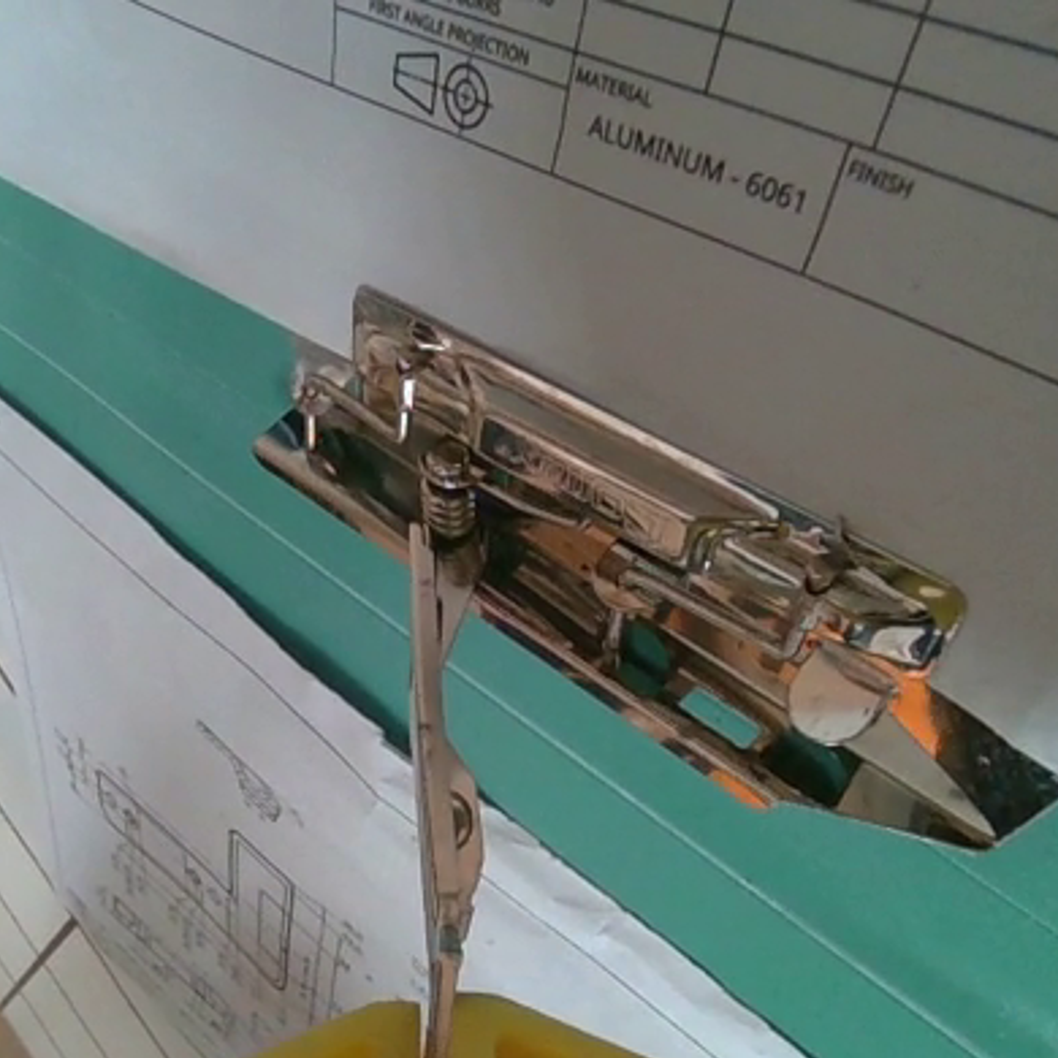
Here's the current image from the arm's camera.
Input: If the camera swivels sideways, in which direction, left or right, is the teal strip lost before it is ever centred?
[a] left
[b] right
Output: [a]
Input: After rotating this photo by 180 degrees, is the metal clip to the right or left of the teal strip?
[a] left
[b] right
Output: [b]
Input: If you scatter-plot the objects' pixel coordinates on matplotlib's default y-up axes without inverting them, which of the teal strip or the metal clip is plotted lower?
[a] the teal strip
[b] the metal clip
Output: [b]
